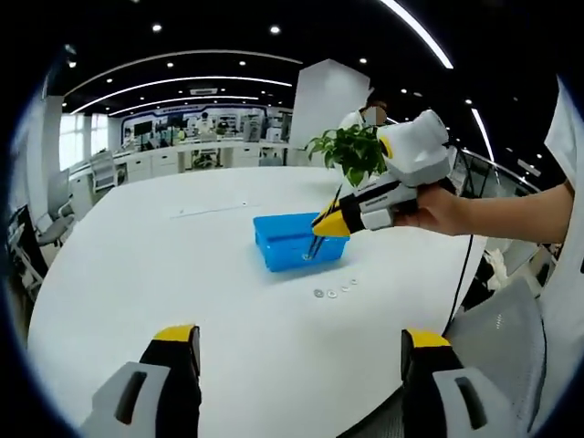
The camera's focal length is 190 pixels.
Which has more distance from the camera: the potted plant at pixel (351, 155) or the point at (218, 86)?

The point at (218, 86).

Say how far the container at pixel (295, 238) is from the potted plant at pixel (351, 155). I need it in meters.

Straight line: 0.441 m.

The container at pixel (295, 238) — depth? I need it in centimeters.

It's 43.3 cm away.

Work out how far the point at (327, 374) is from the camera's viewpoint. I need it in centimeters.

18.5 cm, roughly.

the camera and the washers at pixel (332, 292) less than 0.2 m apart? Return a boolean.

false

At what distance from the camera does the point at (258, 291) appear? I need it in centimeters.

The camera is 29.0 cm from the point at (258, 291).

